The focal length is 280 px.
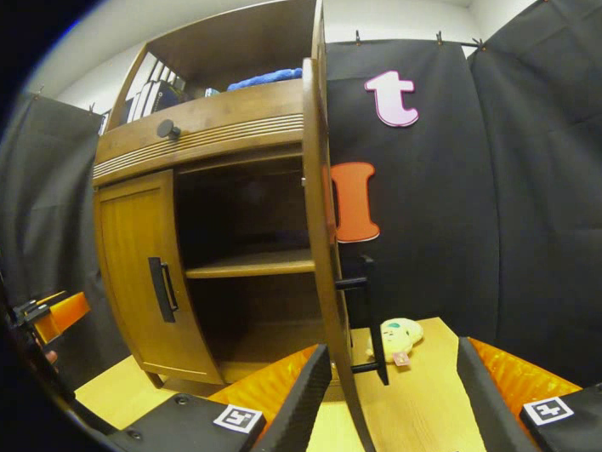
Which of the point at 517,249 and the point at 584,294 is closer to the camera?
the point at 584,294

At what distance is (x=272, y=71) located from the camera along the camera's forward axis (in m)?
0.888

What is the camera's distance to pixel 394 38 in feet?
3.326

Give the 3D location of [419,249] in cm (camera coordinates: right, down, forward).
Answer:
(44.3, 10.4, 94.7)

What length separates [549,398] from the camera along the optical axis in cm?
4.3

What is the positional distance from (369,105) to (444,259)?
0.772 meters

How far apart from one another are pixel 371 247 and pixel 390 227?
0.365ft

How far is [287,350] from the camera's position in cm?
59.6

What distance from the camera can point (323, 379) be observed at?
0.127m

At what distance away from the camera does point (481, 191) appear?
0.859 m

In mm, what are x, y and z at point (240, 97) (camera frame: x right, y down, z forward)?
(-143, -286, 488)

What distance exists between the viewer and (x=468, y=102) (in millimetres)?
882

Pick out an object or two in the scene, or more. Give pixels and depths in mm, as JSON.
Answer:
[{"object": "small plush toy", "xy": [397, 338], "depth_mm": 691}]

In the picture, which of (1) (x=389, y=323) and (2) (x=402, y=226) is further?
(2) (x=402, y=226)

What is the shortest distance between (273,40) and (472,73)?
927 mm

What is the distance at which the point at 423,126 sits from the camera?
3.105ft

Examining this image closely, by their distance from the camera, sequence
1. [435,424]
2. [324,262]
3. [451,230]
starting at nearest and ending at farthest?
1. [324,262]
2. [435,424]
3. [451,230]

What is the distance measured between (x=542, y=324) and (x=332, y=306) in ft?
3.034
